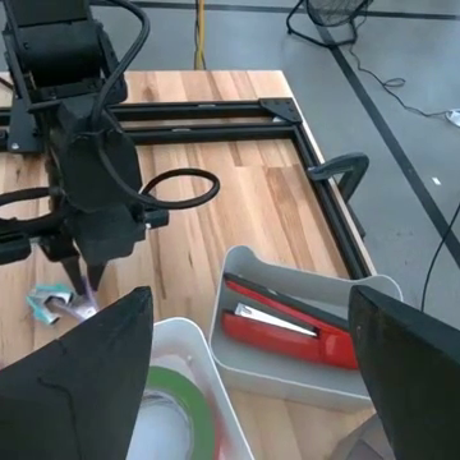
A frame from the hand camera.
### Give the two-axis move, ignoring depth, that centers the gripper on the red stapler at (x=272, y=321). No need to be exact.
right 5cm, down 19cm

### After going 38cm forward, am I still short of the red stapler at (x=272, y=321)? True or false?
false

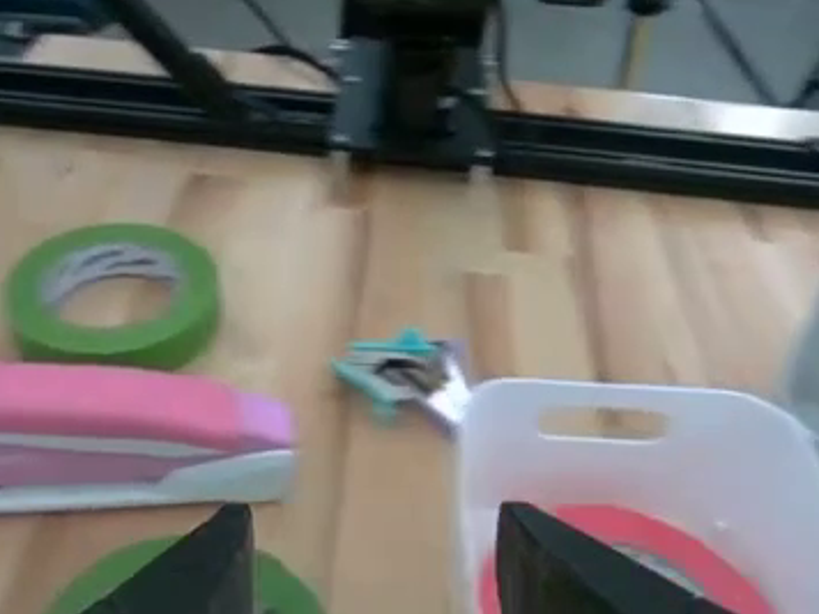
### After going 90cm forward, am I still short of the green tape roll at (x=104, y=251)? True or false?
false

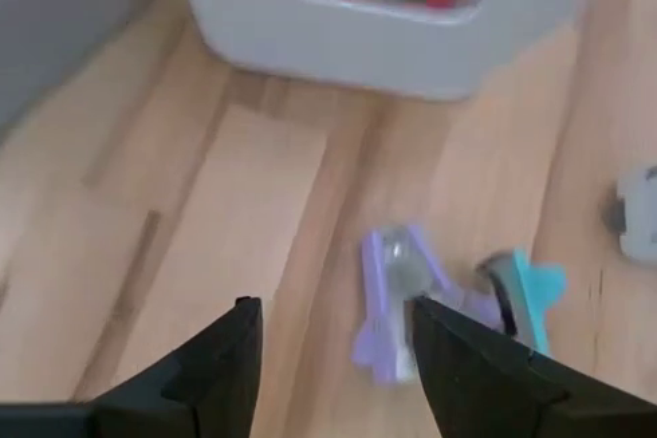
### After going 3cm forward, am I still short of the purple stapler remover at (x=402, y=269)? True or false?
true

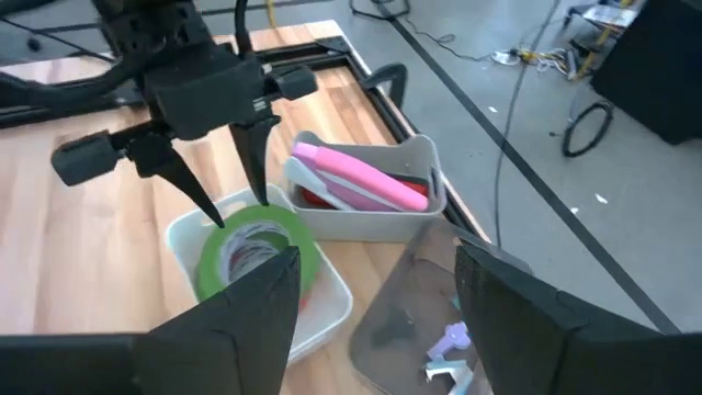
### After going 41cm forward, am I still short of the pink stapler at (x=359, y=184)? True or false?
false

